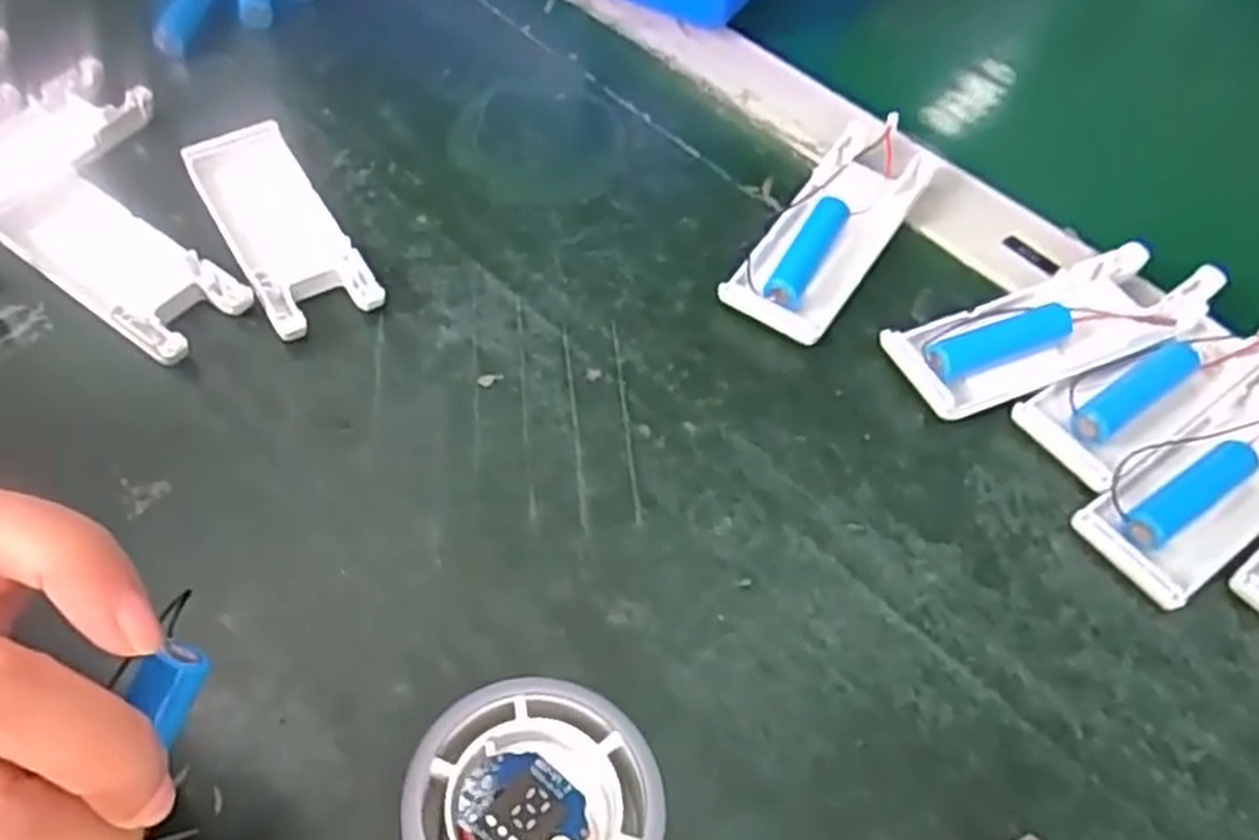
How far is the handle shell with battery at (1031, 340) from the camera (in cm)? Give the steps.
Opposite edges: (907, 380), (1219, 268)
Actual span ≈ 11.8 cm
Apparent span = √((1219 - 907)² + (380 - 268)²) = 331 px
Focal length ≈ 960 px
Depth = focal length · actual span / apparent span = 960 · 11.8 / 331 = 34.2 cm
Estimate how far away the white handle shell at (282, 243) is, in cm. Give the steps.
Opposite edges: (197, 142), (305, 335)
Actual span ≈ 8.3 cm
Apparent span = √((305 - 197)² + (335 - 142)²) = 221 px
Depth = focal length · actual span / apparent span = 960 · 8.3 / 221 = 36.1 cm
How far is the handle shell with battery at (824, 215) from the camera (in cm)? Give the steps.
Opposite edges: (898, 114), (739, 312)
Actual span ≈ 9.6 cm
Apparent span = √((898 - 739)² + (312 - 114)²) = 254 px
Depth = focal length · actual span / apparent span = 960 · 9.6 / 254 = 36.3 cm
